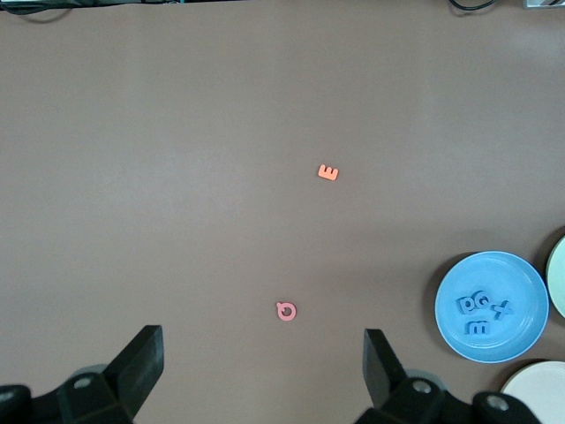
### how far the blue plate @ (x=492, y=306) from the spot at pixel (x=305, y=26)
a) 60.0 centimeters
b) 131.4 centimeters
c) 287.6 centimeters
a

### how far the spot at pixel (x=260, y=409) from the spot at pixel (x=465, y=168)
a) 57.7 centimeters
b) 13.7 centimeters
c) 28.1 centimeters
a

### how far the spot at pixel (x=486, y=407) from the spot at pixel (x=149, y=314)
a) 91.1 centimeters
b) 132.9 centimeters
c) 194.0 centimeters
d) 62.4 centimeters
d

### how far the spot at pixel (x=131, y=215) from the spot at pixel (x=79, y=202)
a) 9.7 centimeters
b) 14.0 centimeters
a

### Quick one: depth of the spot at pixel (x=149, y=314)?
a) 62.4 centimeters
b) 244.5 centimeters
c) 123.5 centimeters
a

### Given the spot at pixel (x=486, y=407) and the spot at pixel (x=260, y=409), return the one farther from the camera.
a) the spot at pixel (x=260, y=409)
b) the spot at pixel (x=486, y=407)
a

